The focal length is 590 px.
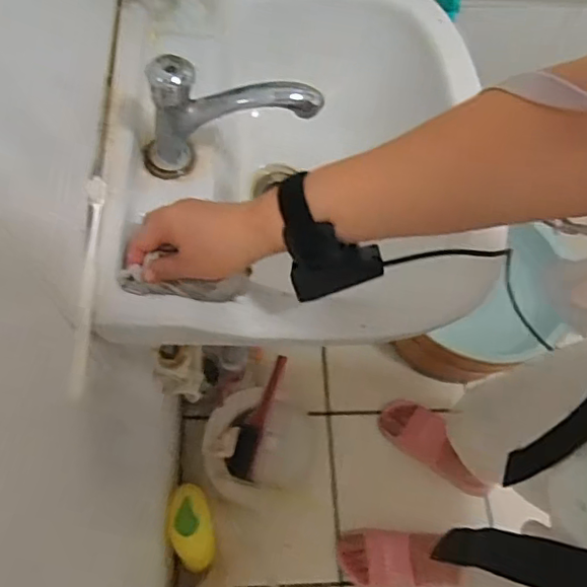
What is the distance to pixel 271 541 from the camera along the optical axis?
1210 mm

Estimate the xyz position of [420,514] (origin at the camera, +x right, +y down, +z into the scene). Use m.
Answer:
(0.247, 0.427, 1.240)

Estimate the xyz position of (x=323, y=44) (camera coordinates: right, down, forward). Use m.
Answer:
(0.036, -0.299, 0.675)

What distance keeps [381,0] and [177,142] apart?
1.149ft

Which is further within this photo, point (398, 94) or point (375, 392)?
point (375, 392)

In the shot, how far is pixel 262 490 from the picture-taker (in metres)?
1.109

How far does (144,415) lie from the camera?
1.132 meters

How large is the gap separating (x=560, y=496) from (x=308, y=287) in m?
0.228

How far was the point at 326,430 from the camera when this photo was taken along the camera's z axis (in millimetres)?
1267

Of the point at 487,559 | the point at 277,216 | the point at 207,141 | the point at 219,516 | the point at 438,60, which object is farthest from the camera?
the point at 219,516

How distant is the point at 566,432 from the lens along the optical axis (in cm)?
45.6

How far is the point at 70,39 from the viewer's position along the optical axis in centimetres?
61.2

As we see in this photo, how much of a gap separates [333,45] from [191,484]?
32.51 inches

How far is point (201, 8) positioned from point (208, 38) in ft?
0.149

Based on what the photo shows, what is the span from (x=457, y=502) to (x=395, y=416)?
0.202 meters

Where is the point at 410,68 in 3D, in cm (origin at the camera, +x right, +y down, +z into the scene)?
(13.7, -26.7, 67.3)

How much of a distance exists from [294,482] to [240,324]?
2.388ft

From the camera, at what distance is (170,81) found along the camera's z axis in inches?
17.64

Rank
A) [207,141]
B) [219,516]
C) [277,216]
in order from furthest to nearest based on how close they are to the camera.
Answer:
[219,516] → [207,141] → [277,216]

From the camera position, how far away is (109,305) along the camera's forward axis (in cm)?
47.0

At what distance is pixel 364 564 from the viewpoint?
46.48 inches

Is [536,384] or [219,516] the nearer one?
[536,384]

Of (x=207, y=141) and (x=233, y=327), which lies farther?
(x=207, y=141)
